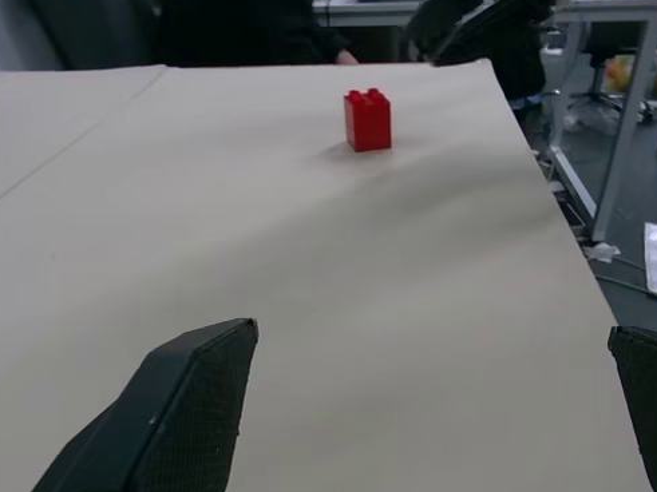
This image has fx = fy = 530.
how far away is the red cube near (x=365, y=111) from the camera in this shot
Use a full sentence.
The estimated depth of the red cube near (x=365, y=111) from the camera is 42.2 centimeters.
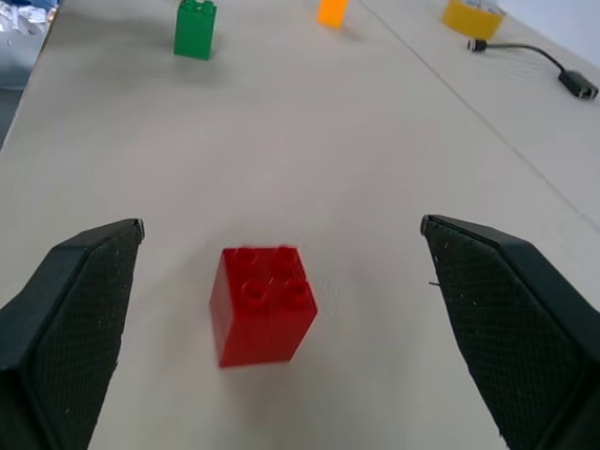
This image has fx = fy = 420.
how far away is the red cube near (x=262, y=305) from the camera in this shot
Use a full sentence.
The estimated depth of the red cube near (x=262, y=305) from the camera is 14.2 centimeters.
